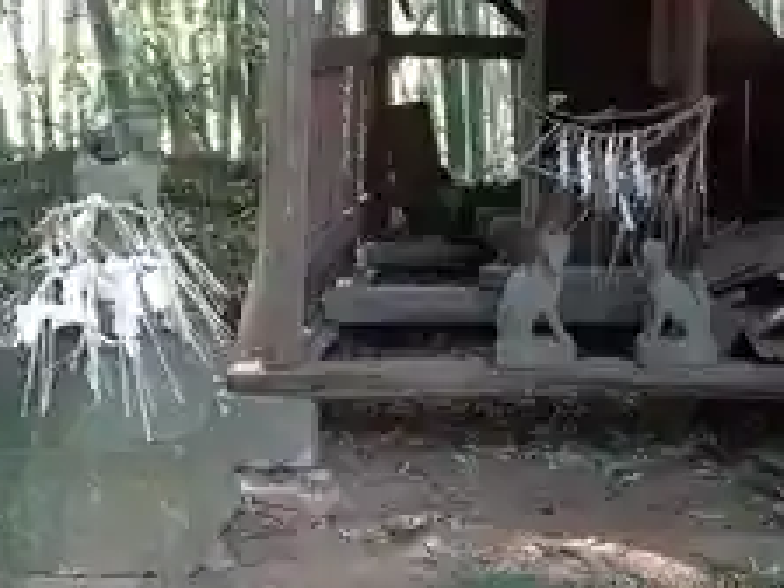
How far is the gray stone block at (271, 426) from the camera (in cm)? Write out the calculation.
Edge pixels: (228, 431), (319, 431)
Actual span ≈ 27.4 cm
Span in pixels = 319 - 228 = 91 px
Focal length ≈ 1830 px
Distance from the camera = focal length * actual span / span in pixels = 1830 * 27.4 / 91 = 551.0 cm
